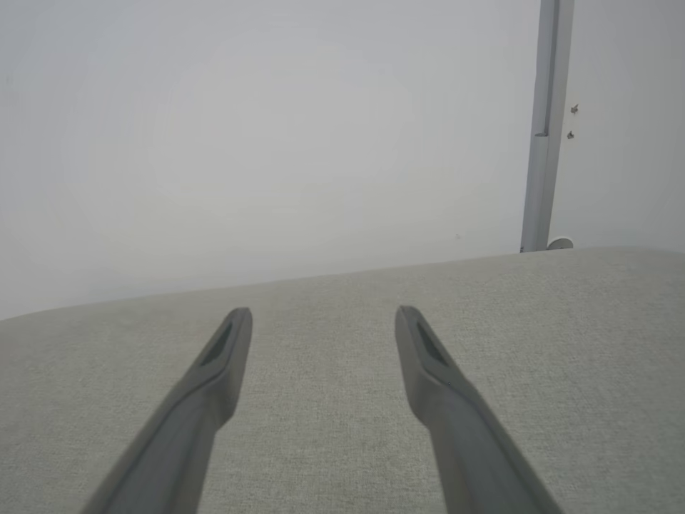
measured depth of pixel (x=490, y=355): 0.30 metres
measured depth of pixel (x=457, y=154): 0.55 metres
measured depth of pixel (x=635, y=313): 0.33 metres
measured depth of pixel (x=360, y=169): 0.56 metres
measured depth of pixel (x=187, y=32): 0.48 metres
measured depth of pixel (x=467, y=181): 0.57 metres
